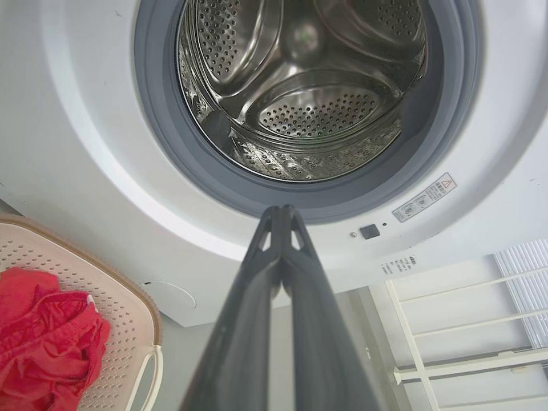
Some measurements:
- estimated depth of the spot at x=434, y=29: 23.0 cm.
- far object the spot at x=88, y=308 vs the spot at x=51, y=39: The spot at x=88, y=308.
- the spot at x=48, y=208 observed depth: 42.0 cm.
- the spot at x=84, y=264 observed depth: 39.2 cm.
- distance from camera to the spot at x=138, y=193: 38.9 cm.
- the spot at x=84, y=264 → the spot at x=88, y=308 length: 6.3 cm.
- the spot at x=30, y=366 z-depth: 34.0 cm.
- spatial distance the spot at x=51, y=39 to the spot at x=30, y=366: 37.1 cm.
